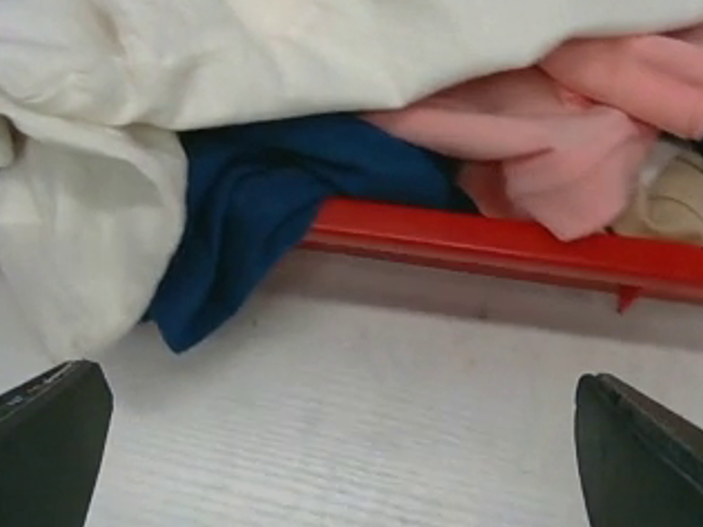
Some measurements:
- greater camera distance (the surface at 635,107, the surface at 357,365): surface at 357,365
- measured distance the surface at 61,305 to the surface at 374,14 (cm): 13.9
- nearest pick (the surface at 176,221, the surface at 486,428): surface at 176,221
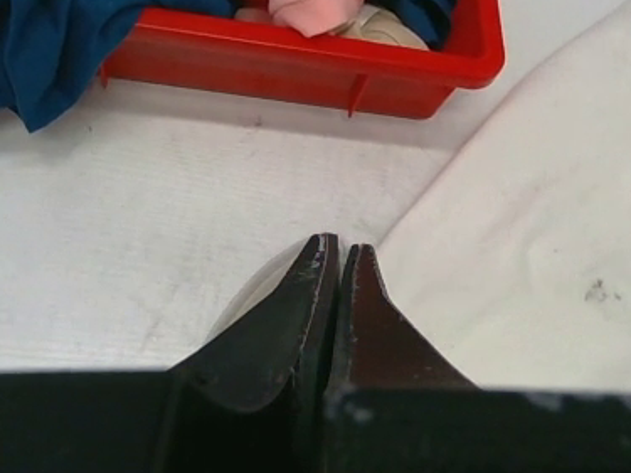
- greater camera distance (the surface at 588,98, the surface at 362,349): surface at 588,98
- measured distance the surface at 64,71 to the surface at 613,26 (cm): 39.6
- nearest pick (the surface at 601,32, the surface at 520,214): surface at 520,214
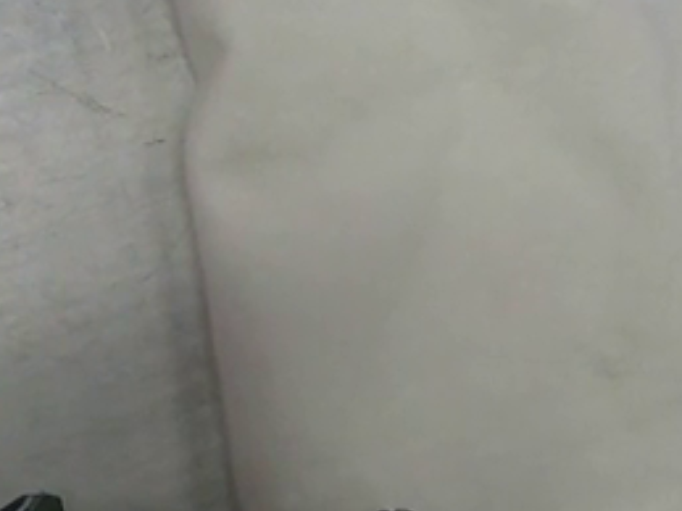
- greater camera distance (the surface at 483,3, the surface at 109,354): surface at 483,3
- measured distance the surface at 393,364 to the surface at 109,354 (cm): 4.4
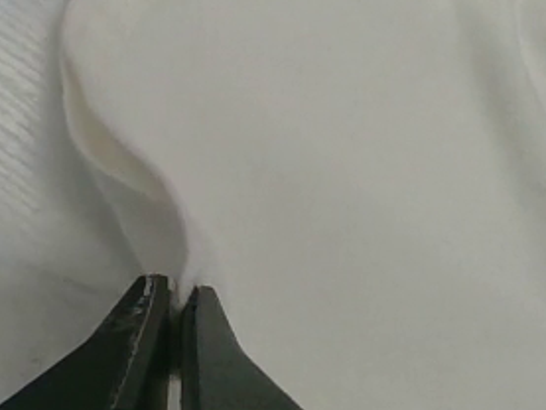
- greater camera distance (the surface at 485,160, the surface at 176,186): surface at 485,160
- measured distance the surface at 176,186 to the surface at 493,409 (cm): 13.3
